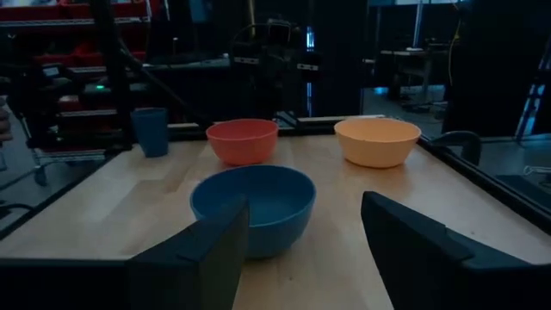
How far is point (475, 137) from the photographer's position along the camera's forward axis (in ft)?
1.90

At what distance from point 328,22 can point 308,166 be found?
2.44m

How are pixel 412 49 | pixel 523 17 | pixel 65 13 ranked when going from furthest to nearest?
pixel 412 49 > pixel 523 17 > pixel 65 13

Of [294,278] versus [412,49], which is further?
[412,49]

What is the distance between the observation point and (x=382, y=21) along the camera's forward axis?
4.47 meters

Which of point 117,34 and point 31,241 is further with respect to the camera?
point 117,34

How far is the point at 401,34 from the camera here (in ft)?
14.74

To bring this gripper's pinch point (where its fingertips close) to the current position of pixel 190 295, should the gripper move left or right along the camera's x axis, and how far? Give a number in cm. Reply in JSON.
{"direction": "left", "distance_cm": 2.7}

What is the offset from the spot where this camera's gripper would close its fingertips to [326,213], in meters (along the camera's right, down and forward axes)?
(0.061, 0.066, 0.301)

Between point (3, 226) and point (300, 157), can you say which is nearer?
point (3, 226)

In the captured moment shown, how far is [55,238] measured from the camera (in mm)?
377

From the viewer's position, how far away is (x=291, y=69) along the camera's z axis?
0.55 meters

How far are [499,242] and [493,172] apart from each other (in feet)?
8.82

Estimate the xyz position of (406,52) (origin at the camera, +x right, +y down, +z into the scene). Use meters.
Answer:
(2.060, -1.666, 4.420)

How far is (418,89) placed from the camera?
4.63 meters

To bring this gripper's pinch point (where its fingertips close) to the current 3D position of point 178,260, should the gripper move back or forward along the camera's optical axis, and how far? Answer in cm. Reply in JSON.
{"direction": "back", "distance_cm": 5.2}

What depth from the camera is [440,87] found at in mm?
4426

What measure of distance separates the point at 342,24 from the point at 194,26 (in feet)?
6.38

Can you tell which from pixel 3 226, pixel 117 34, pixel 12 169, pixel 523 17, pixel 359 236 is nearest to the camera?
pixel 359 236

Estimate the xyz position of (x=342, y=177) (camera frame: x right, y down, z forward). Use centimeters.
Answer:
(12.0, 4.0, 51.7)

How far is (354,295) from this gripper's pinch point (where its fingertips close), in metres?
0.21

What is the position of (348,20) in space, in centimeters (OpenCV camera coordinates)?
(66.0, -127.6, 259.7)

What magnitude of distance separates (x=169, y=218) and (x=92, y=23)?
2179mm

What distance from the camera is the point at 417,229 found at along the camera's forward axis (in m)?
0.07

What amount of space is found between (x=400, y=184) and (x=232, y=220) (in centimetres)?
46.5

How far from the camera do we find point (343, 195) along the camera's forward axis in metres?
0.46

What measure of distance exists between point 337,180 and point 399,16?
4.87 metres
